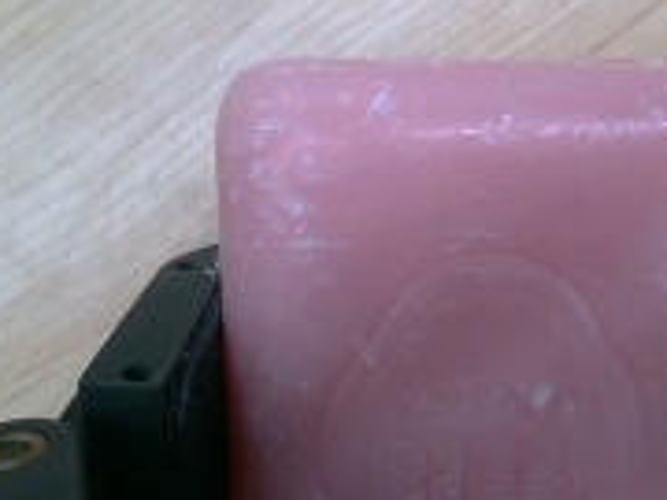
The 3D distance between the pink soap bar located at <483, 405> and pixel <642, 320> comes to 18 millimetres.
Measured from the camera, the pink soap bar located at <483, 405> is 80 millimetres away.
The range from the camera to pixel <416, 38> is 128 millimetres.
